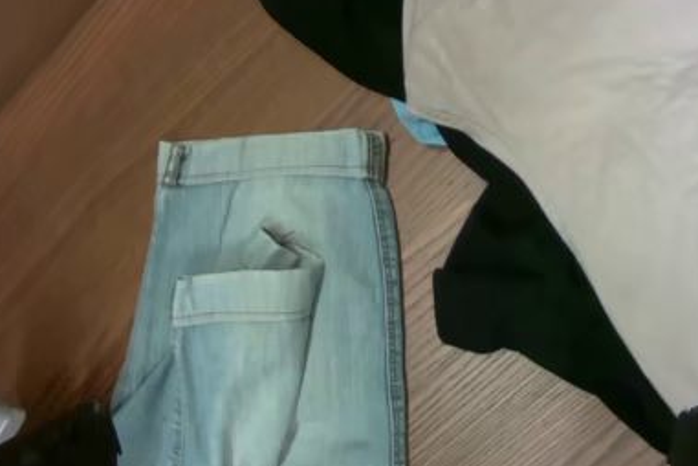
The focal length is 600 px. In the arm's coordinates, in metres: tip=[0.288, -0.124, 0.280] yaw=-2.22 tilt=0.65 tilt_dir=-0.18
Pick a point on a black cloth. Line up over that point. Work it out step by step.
Black cloth: at (517, 303)
Where the gripper would land: (541, 341)
Gap right in the image ~ -0.013 m
Gap up in the image ~ 0.022 m
Image right, in the arm's axes = (cos(yaw), sin(yaw)) = (cos(-2.22), sin(-2.22)) = (-0.605, -0.797)
Image up, in the arm's axes = (-sin(yaw), cos(yaw)) = (0.797, -0.605)
Move = gap right * image right + gap up * image up = -0.013 * (-0.605, -0.797) + 0.022 * (0.797, -0.605) = (0.025, -0.003) m
Goal = tip + move = (0.288, -0.124) + (0.025, -0.003) = (0.313, -0.127) m
Distance to move = sqrt(0.025**2 + (-0.003)**2) = 0.025 m
Lined up already (within 0.02 m)? 0.025 >= 0.02, so no
